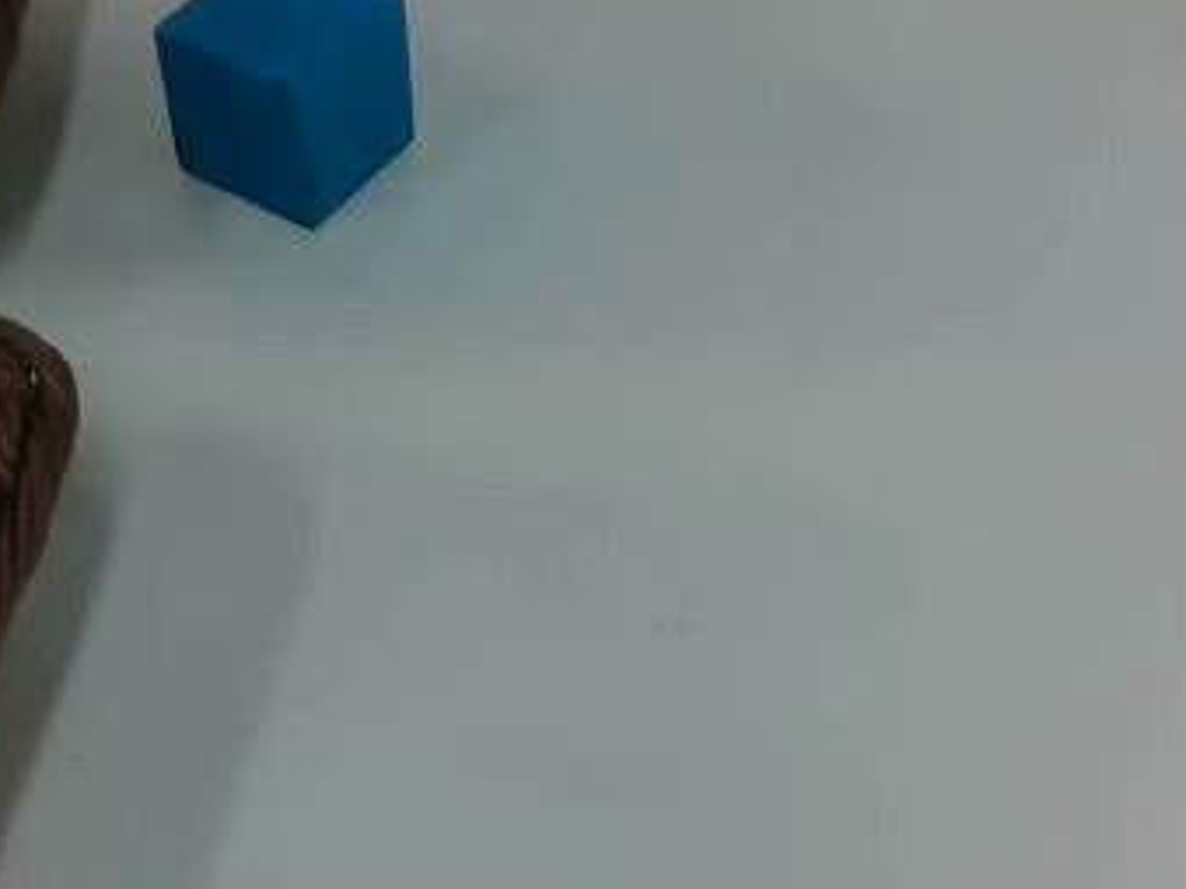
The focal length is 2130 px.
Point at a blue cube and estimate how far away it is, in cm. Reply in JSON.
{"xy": [288, 57], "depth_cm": 55.6}
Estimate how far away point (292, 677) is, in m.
0.486
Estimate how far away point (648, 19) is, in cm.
64.0
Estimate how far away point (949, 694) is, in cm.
47.3
